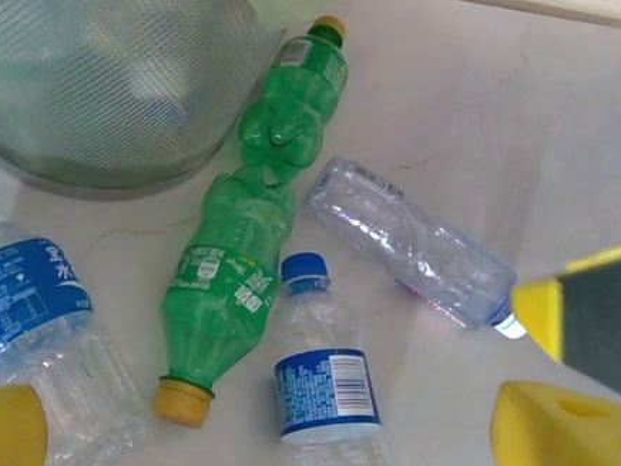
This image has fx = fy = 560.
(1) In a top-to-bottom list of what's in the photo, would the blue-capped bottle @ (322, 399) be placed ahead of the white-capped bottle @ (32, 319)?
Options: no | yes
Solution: no
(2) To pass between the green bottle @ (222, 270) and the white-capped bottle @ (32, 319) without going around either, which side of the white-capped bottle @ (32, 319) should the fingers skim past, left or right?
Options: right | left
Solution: right
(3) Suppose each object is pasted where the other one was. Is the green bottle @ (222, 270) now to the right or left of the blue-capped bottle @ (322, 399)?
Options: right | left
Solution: right
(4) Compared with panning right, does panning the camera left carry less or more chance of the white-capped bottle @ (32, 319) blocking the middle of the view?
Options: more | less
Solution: more
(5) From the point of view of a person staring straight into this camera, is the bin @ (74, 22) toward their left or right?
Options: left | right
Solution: right
